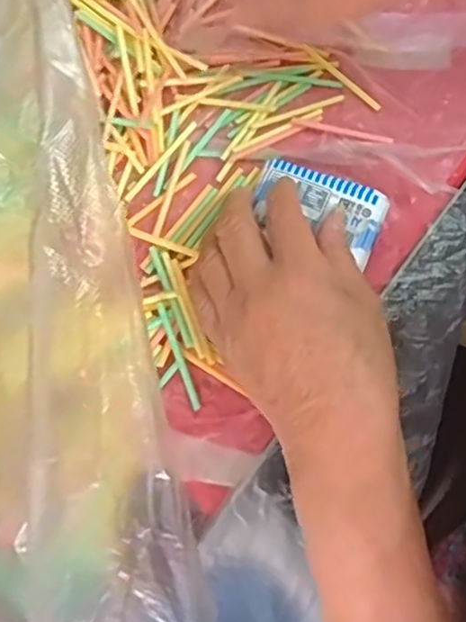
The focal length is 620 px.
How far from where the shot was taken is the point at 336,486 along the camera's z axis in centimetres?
27.6

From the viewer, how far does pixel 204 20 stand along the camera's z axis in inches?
14.84

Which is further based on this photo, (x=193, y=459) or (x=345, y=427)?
(x=193, y=459)

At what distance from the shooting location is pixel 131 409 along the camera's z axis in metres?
0.212

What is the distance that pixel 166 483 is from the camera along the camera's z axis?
213 millimetres

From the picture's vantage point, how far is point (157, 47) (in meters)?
0.376

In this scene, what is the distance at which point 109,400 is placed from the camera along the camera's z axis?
212 millimetres

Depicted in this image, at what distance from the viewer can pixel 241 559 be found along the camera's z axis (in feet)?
1.120

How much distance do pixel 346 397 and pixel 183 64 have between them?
0.742 feet

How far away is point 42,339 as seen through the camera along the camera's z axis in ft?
0.718

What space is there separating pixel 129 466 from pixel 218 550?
147 millimetres

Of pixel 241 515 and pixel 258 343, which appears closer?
pixel 258 343

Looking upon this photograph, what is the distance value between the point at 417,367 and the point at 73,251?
0.212 m

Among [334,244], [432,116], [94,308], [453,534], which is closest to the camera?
[94,308]

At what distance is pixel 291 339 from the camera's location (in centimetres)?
28.6

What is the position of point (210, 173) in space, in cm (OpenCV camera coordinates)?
(-1.3, -8.3, 37.2)

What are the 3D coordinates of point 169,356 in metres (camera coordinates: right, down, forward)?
(-0.033, 0.023, 0.360)

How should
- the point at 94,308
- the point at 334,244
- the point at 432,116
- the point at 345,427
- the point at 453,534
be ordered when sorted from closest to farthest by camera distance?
the point at 94,308, the point at 345,427, the point at 334,244, the point at 432,116, the point at 453,534

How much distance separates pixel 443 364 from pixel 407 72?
18.0 cm

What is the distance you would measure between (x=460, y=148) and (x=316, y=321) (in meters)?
0.152

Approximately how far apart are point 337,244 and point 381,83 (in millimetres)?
121

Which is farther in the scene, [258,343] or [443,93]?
[443,93]

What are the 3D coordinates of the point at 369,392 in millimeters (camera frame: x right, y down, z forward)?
(61, 35, 279)
